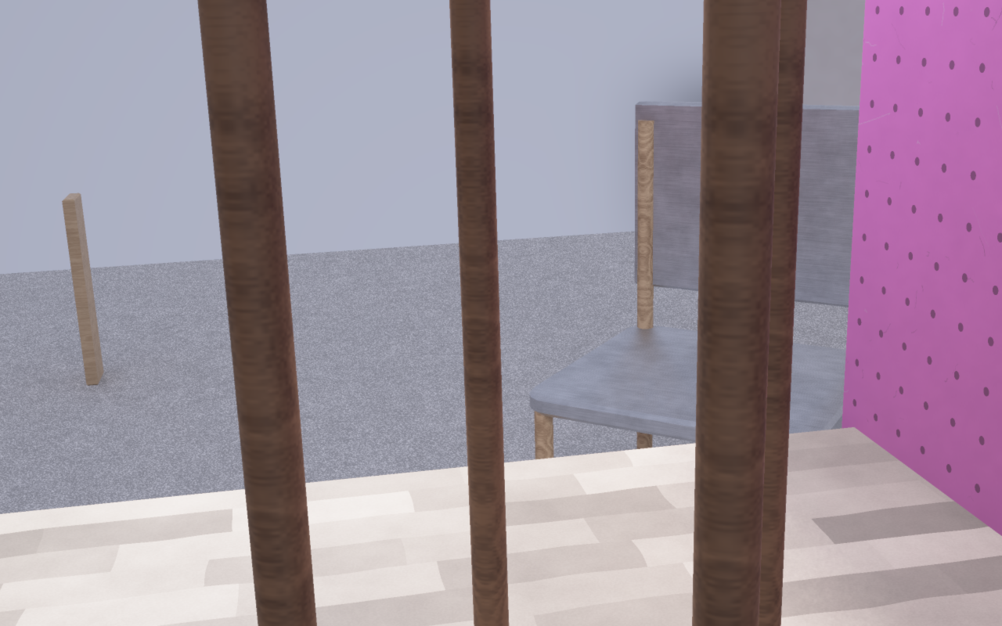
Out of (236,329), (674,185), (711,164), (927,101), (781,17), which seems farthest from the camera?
(674,185)

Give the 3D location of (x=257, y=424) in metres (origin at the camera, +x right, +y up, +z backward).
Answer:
(-0.036, -0.017, -0.170)

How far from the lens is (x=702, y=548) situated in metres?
0.156

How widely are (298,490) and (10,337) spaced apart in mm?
3867

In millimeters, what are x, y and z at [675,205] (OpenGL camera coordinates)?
(293, 181, -1922)

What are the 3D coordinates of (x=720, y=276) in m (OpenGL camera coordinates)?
(0.028, 0.005, -0.145)

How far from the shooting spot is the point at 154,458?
2.689 m

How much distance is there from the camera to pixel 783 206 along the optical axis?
247 mm

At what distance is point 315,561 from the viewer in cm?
42.5

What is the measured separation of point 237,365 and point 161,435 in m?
2.799

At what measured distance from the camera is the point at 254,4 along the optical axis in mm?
155

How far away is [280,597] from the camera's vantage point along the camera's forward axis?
0.582 ft

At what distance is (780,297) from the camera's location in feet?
0.828

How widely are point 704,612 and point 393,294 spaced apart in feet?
13.028

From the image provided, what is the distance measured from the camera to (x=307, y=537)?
0.586 ft

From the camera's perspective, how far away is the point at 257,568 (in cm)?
17.7

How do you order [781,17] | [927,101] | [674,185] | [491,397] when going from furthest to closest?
[674,185] > [927,101] > [491,397] > [781,17]

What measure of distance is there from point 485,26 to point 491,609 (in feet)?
0.479

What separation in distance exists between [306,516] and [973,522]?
1.119 feet

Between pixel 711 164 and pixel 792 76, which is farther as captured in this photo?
pixel 792 76

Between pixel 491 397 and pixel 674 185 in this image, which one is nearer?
pixel 491 397

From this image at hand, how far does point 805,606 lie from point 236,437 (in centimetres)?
254.2
